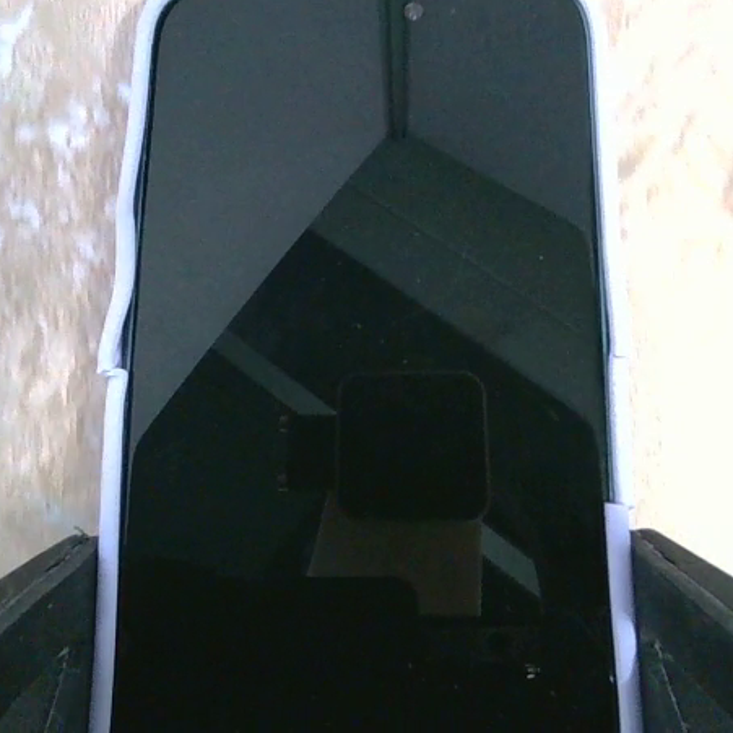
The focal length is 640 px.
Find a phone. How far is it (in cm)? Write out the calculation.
Position in the image: (366, 501)
Endpoints: (102, 346), (616, 348)
Span in the image = √((616 − 102)² + (348 − 346)²) = 514 px
Physical span ≈ 7.7 cm
Distance from the camera = focal length × physical span ÷ span in the image = 640 × 7.7 ÷ 514 = 9.6 cm
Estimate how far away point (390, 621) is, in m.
0.088
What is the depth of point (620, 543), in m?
0.089
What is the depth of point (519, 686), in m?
0.086
